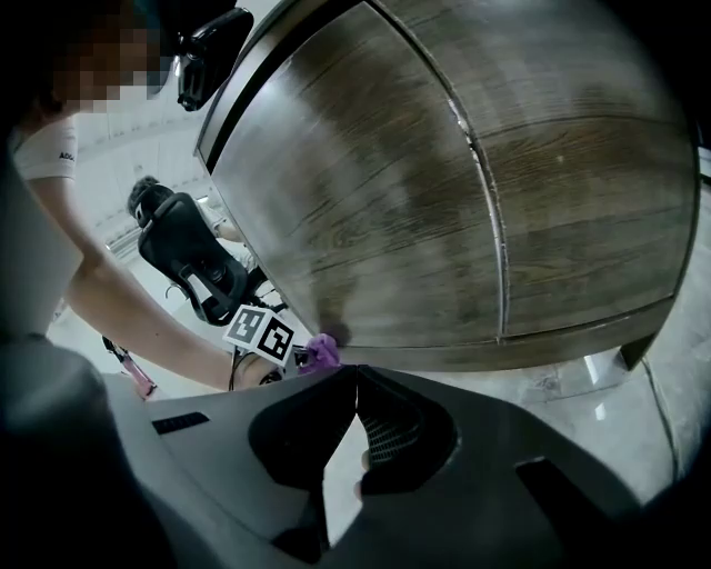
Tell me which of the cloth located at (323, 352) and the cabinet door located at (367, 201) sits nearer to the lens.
The cabinet door
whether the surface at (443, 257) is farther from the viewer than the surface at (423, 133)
Yes
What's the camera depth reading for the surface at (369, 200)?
About 17.2cm
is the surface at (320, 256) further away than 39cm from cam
No
